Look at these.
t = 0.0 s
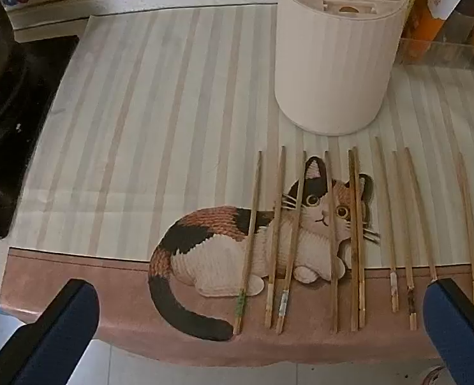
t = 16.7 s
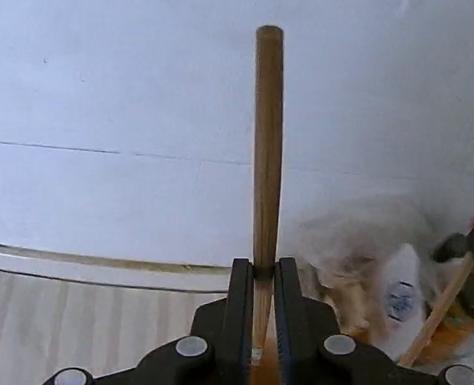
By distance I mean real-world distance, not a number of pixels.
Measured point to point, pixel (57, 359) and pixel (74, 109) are 31.4 cm apart.
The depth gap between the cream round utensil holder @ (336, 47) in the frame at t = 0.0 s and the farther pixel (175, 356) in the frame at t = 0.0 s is 11.6 cm.
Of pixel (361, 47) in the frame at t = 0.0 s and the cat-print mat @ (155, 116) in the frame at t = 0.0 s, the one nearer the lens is pixel (361, 47) in the frame at t = 0.0 s.
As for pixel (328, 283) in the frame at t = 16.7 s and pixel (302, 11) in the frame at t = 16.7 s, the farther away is pixel (328, 283) in the frame at t = 16.7 s.
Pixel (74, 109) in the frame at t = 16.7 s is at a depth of 32.3 cm.
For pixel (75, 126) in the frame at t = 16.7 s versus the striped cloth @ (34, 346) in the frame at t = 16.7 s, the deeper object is the striped cloth @ (34, 346) in the frame at t = 16.7 s.
